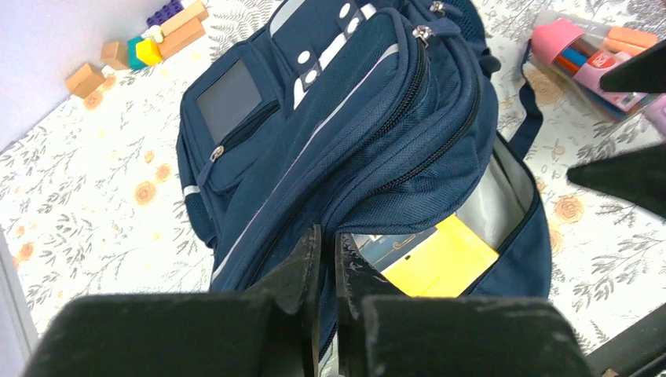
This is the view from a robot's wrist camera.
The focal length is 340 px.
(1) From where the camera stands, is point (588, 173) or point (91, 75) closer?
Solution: From the camera's viewpoint, the closer of point (588, 173) and point (91, 75) is point (588, 173).
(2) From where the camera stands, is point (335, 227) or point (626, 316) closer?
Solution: From the camera's viewpoint, the closer of point (335, 227) and point (626, 316) is point (335, 227).
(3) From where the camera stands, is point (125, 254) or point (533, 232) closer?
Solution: From the camera's viewpoint, the closer of point (125, 254) and point (533, 232) is point (533, 232).
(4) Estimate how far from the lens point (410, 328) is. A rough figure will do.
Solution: The range from the camera to point (410, 328) is 3cm.
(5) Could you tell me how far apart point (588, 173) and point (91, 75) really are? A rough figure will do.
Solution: The distance of point (588, 173) from point (91, 75) is about 65cm.
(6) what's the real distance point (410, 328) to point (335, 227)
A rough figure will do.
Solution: The Euclidean distance from point (410, 328) to point (335, 227) measures 10cm.
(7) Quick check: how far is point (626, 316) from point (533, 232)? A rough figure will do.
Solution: As the crow flies, point (626, 316) to point (533, 232) is 12cm.
